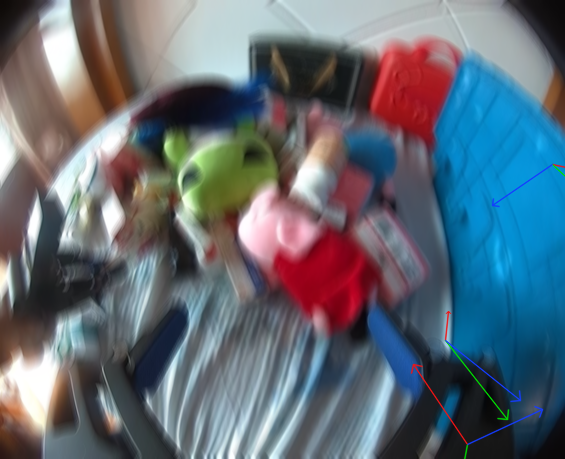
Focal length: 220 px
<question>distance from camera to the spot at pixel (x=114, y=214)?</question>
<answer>9.7 inches.</answer>
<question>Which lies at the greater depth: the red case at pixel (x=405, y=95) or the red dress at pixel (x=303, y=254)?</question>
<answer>The red case.</answer>
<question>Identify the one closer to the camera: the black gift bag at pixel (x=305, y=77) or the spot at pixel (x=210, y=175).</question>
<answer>The spot at pixel (x=210, y=175).</answer>
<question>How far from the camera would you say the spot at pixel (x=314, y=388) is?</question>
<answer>8.5 inches.</answer>
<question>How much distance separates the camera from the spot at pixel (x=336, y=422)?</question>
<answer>7.6 inches.</answer>
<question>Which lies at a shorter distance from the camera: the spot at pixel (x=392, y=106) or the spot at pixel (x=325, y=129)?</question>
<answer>The spot at pixel (x=325, y=129).</answer>
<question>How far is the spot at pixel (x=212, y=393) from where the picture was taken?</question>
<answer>8.3 inches.</answer>
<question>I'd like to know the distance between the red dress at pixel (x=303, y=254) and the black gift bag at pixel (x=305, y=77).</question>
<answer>18.2 inches.</answer>
